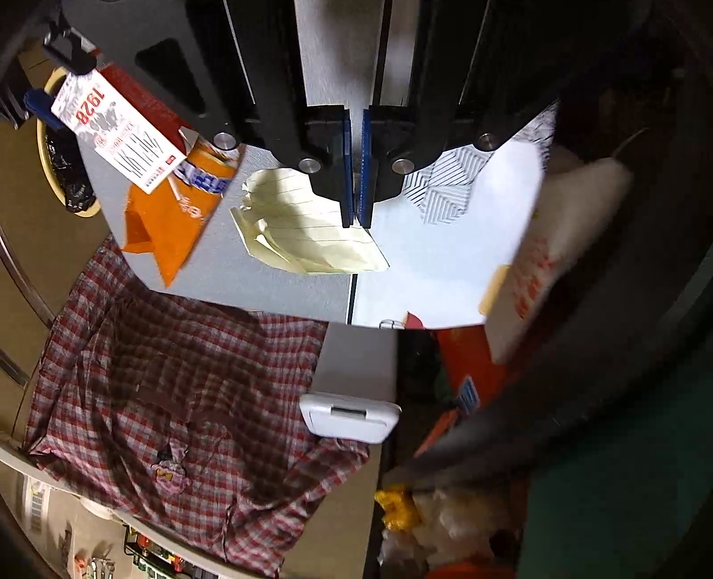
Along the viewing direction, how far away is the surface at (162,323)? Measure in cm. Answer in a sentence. The camera is separated from the surface at (162,323) by 67.6 cm.
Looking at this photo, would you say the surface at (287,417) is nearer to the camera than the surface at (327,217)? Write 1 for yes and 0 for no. 0
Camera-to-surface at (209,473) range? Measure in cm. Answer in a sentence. The camera's distance to the surface at (209,473) comes out to 51.3 cm.
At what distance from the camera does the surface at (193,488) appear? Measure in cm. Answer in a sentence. The depth of the surface at (193,488) is 47.5 cm.
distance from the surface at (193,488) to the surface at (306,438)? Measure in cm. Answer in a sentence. The estimated distance from the surface at (306,438) to the surface at (193,488) is 35.7 cm.
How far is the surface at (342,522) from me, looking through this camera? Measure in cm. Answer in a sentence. The surface at (342,522) lies at roughly 48.3 cm from the camera.
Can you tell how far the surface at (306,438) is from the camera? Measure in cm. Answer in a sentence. From the lens, the surface at (306,438) is about 60.7 cm away.
